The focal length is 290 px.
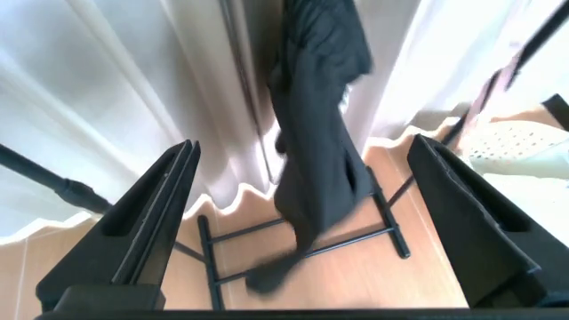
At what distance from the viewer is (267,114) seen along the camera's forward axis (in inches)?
35.03

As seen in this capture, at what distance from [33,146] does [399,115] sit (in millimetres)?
1238

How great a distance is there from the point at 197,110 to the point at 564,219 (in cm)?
115.4

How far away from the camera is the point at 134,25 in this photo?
0.569 m

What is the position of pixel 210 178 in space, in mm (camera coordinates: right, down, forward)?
(-279, 69, 1147)

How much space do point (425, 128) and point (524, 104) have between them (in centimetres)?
53.6

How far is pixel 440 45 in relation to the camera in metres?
0.883

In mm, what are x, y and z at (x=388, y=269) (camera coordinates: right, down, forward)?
(427, 432, 1145)

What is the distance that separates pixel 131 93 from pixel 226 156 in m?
0.422

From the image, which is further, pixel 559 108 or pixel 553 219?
pixel 559 108

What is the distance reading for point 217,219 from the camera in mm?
1302

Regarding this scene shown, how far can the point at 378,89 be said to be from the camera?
3.242 ft

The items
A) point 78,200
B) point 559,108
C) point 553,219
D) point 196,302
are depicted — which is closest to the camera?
point 78,200

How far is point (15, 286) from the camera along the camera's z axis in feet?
4.023

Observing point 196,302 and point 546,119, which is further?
point 546,119

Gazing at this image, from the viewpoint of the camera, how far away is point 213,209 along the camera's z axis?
1.327 m

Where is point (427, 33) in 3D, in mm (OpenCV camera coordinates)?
(423, -369, 833)

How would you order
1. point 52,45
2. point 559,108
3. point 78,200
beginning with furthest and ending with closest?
point 559,108, point 52,45, point 78,200

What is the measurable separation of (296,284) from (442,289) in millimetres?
556

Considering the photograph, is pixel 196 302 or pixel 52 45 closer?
pixel 52 45

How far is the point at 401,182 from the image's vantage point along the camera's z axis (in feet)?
4.362

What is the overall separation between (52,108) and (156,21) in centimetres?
36.6

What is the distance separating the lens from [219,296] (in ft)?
3.700
